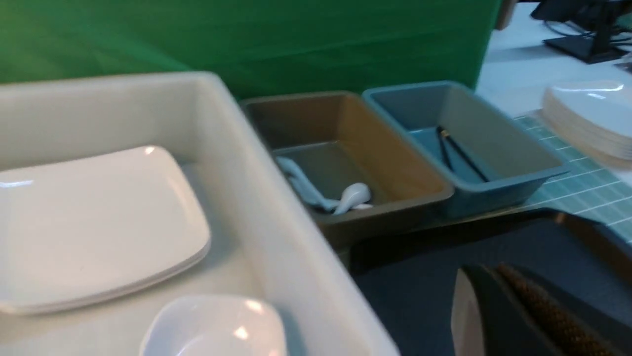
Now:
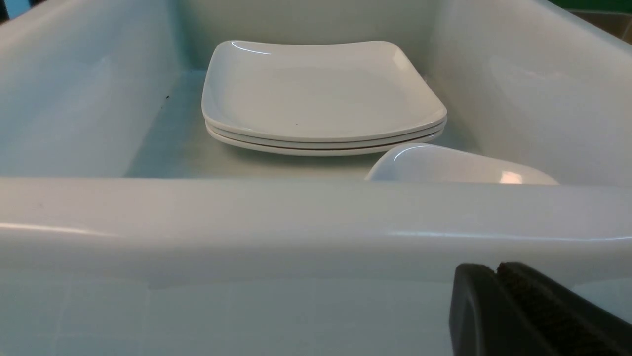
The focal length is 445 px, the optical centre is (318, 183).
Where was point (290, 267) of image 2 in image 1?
out of view
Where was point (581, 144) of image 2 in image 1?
[291, 280]
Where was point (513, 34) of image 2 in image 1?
[246, 176]
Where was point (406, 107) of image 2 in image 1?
[178, 227]
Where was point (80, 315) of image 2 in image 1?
out of view
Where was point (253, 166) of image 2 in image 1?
[46, 326]
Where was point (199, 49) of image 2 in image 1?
out of view
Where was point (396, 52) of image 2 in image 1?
[166, 161]
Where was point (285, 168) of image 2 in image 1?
[78, 319]
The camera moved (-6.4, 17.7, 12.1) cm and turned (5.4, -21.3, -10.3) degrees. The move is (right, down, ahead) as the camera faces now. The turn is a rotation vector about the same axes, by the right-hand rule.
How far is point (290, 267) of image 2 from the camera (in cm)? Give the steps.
In image 1: out of view, so can't triangulate
Estimated depth ≈ 13.0 cm
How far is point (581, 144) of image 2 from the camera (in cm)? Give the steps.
In image 1: (291, 280)
Lens distortion: small
Corrected for the turn = (291, 280) rotated by (-5.4, 21.3, 10.3) degrees = (439, 339)
Disparity in y = 339 − 144 = 195 px
Pixels from centre = 339 − 183 = 156 px
Depth = (focal length × move down − pixels from centre × move ahead) / disparity = (445 × 17.7 − 156 × 12.1) / 195 = (7876.5 − 1887.6) / 195 = 5988.9 / 195 = 30.7 cm
